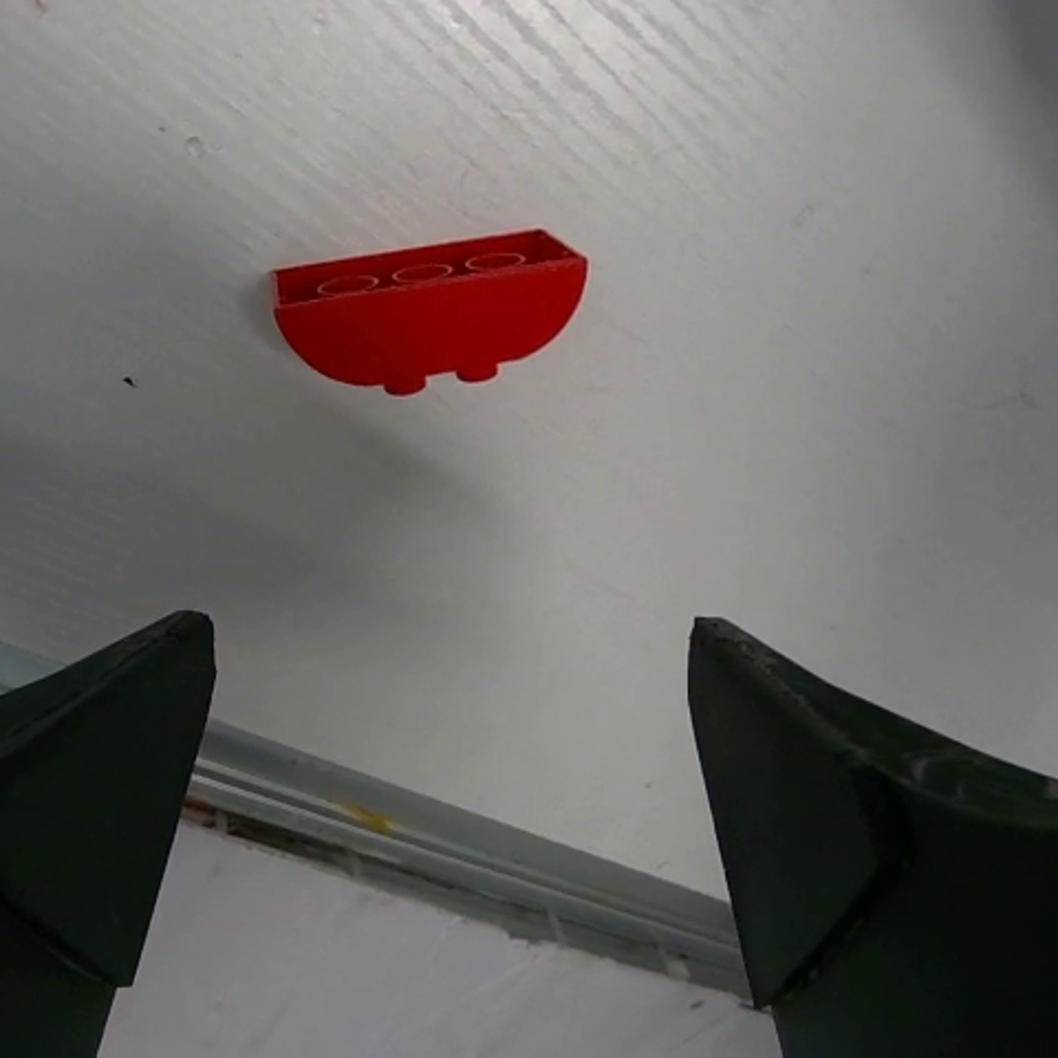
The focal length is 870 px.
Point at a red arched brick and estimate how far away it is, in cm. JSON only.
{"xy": [430, 318], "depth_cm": 17.5}
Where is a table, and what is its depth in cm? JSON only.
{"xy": [889, 331], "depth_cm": 23.6}
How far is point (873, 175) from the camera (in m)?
0.212
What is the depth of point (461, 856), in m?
0.306
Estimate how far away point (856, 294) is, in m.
0.228
